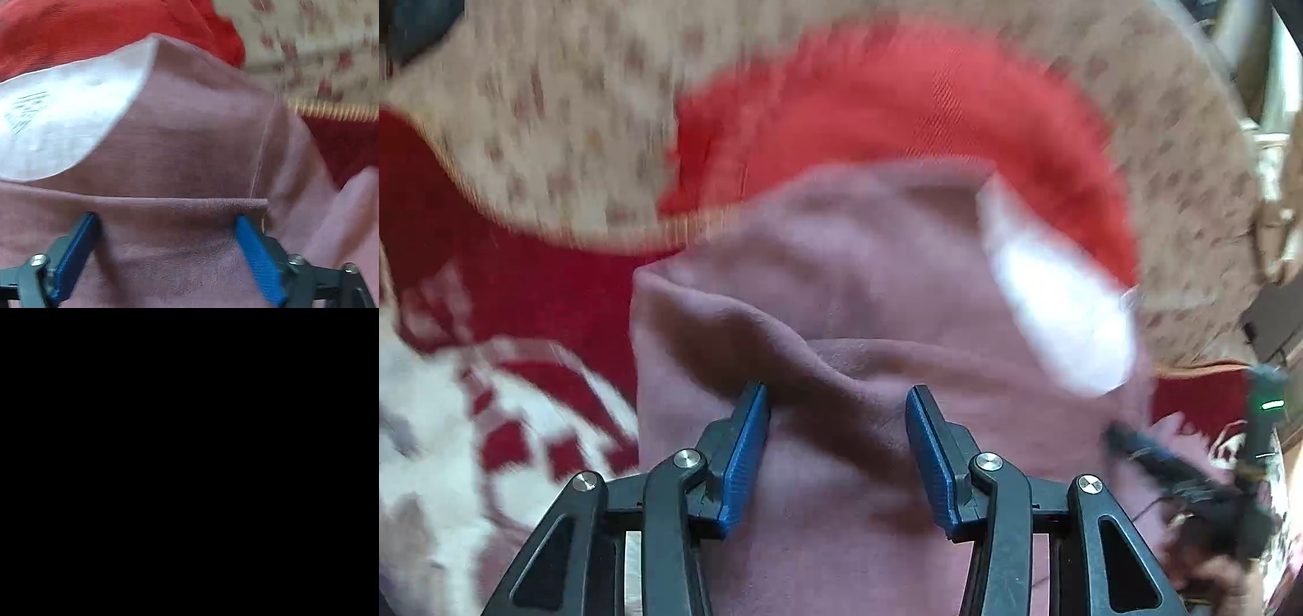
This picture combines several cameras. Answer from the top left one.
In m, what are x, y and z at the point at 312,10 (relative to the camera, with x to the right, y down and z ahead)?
(0.148, -0.164, 0.172)

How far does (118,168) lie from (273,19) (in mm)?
212

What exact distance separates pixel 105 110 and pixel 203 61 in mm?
66

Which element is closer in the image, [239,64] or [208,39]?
[208,39]

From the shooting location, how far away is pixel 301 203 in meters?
0.12

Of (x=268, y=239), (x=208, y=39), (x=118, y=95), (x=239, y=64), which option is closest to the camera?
(x=268, y=239)

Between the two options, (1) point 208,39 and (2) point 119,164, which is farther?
(1) point 208,39

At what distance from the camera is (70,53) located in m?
0.12

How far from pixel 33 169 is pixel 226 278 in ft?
0.43

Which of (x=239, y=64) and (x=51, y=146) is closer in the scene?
(x=51, y=146)

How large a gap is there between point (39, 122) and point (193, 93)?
0.10 m

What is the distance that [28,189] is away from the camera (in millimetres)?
98

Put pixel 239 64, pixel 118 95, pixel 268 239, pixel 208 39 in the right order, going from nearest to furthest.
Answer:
pixel 268 239
pixel 118 95
pixel 208 39
pixel 239 64

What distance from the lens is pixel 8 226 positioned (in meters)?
0.10

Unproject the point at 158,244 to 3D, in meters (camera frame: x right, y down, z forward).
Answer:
(-0.016, 0.049, 0.107)

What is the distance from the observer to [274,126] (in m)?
0.12

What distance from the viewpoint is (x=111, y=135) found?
0.11m

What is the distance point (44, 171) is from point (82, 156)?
0.03m

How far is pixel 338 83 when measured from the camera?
7.79 inches

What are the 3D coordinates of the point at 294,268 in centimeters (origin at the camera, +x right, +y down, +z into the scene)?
(4.3, 4.4, 6.7)

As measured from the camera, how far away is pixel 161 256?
0.11 meters

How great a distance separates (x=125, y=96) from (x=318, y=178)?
0.14 meters

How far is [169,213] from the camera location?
0.347 ft
